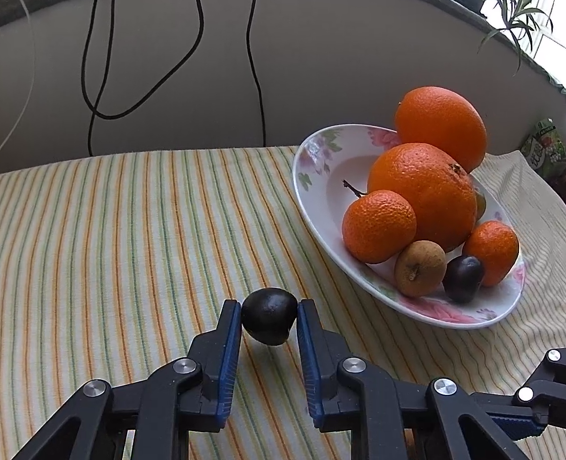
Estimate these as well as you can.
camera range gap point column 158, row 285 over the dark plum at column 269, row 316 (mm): 27
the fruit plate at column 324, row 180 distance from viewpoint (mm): 190
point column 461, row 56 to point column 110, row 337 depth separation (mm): 269
